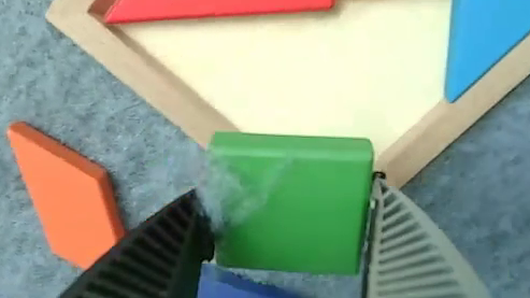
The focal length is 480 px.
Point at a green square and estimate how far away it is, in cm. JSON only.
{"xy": [292, 214], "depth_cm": 12.4}
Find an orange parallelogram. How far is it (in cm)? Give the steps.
Location: (68, 192)
Endpoints: (32, 202), (107, 172)
Size in pixels = √((107 - 32)² + (202 - 172)²) = 81 px
Actual size ≈ 2.8 cm
Depth = focal length × actual size / size in pixels = 480 × 2.8 / 81 = 16.6 cm
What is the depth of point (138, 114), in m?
0.16
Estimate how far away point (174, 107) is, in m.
0.15
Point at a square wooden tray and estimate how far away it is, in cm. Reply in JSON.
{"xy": [137, 77], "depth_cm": 15.1}
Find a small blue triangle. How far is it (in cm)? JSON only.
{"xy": [491, 29], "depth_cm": 13.9}
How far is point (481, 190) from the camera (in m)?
0.17
